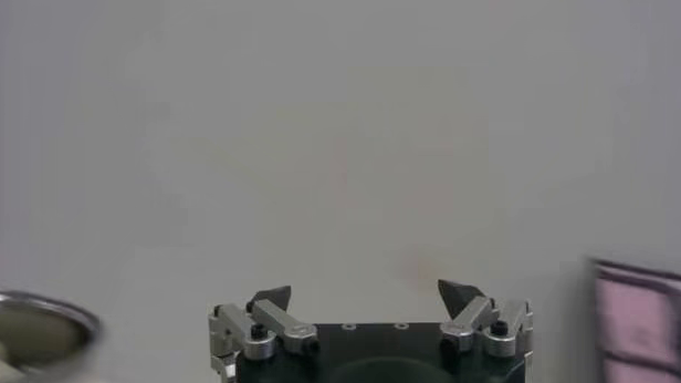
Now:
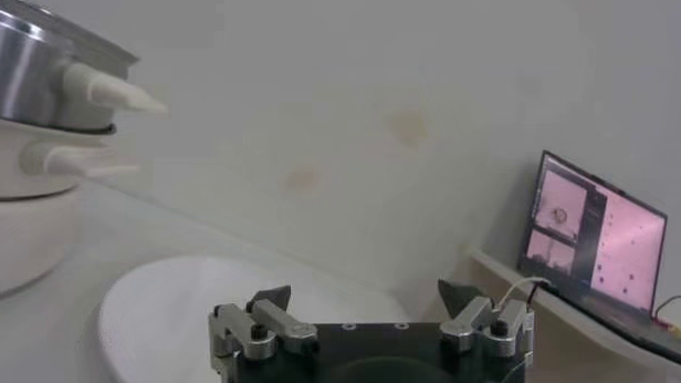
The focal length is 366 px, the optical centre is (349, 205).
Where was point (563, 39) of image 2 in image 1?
[566, 136]
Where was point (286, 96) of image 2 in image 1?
[292, 272]
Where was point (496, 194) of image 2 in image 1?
[552, 319]
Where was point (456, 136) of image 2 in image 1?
[483, 267]
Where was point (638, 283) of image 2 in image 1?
out of view
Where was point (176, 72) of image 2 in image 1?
[181, 276]
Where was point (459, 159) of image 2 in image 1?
[494, 291]
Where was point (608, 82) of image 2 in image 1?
[635, 164]
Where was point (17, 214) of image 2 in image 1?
out of view
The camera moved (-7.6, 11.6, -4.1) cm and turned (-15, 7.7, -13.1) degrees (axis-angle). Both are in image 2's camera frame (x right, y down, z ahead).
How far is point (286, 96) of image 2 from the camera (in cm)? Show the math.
Same point in image 1: (292, 272)
Lens distortion: small
With the camera's turn undone = (292, 272) rotated by (15, -7.7, 13.1) degrees = (238, 156)
Shift in y = 156 − 96 = 60 px
Pixels from centre = 156 − 205 = -49 px
Depth = (focal length × move down − pixels from centre × move ahead) / shift = (366 × 11.6 − (-49) × (-4.1)) / 60 = (4245.6 − 200.9) / 60 = 4044.7 / 60 = 67.4 cm
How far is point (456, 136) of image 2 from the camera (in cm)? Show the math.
Same point in image 1: (483, 267)
Lens distortion: small
With the camera's turn undone = (483, 267) rotated by (15, -7.7, 13.1) degrees = (422, 192)
Shift in y = 192 − 136 = 56 px
Pixels from centre = 192 − 205 = -13 px
Depth = (focal length × move down − pixels from centre × move ahead) / shift = (366 × 11.6 − (-13) × (-4.1)) / 56 = (4245.6 − 53.3) / 56 = 4192.3 / 56 = 74.9 cm
